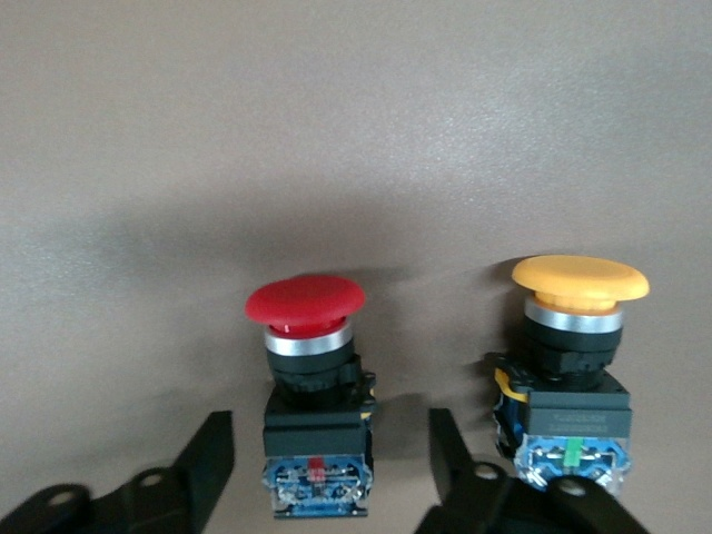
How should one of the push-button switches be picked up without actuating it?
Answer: It should be gripped gently by the sides of its body, without pressing on the cap.
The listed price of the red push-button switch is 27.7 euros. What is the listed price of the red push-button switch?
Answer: The listed price of the red push-button switch is 27.7 euros.
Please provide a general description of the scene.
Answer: Two push-button switches with mushroom-shaped caps, one red and one yellow-orange, are seen against a plain greyish surface. Each has a silver collar and a dark body with a translucent bluish section. Parts of a black gripper are visible along the lower edge of the photo.
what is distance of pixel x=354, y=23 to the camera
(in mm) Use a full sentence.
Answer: The photo places pixel x=354, y=23 at a depth of 143 mm.
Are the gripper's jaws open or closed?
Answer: They are open.
